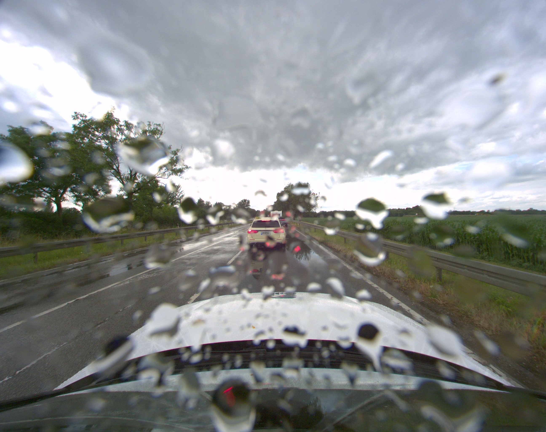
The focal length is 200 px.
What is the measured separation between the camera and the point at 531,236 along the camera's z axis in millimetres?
9037

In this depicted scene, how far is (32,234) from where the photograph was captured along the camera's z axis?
20.9m

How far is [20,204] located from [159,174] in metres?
14.0

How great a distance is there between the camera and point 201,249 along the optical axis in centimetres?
1010

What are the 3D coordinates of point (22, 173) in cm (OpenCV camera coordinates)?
(-2400, -388, 1924)

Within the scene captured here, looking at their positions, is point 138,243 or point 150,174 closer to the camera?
point 138,243

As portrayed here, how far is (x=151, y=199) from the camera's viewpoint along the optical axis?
35349 mm

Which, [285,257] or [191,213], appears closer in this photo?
[285,257]

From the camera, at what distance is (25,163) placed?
63.5 feet

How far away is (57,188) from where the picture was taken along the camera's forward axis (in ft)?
67.0

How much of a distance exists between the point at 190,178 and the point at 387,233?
21666 mm

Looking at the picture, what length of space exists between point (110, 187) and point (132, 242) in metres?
20.6

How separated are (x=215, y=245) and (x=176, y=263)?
4505mm

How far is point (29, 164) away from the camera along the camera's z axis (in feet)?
63.9

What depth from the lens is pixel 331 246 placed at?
969cm

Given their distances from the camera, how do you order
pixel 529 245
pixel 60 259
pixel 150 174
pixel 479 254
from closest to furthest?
pixel 60 259 < pixel 529 245 < pixel 479 254 < pixel 150 174

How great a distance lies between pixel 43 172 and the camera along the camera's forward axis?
20.2 meters

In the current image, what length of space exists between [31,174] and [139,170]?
12072mm

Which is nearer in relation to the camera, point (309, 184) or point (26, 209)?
point (26, 209)

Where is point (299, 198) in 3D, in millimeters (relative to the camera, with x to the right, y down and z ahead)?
(5641, -4048, 51599)

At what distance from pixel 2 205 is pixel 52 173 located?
15.7 feet

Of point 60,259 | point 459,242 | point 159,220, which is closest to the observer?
point 60,259

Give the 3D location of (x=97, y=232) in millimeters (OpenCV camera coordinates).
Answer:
(-24371, 2358, 27712)
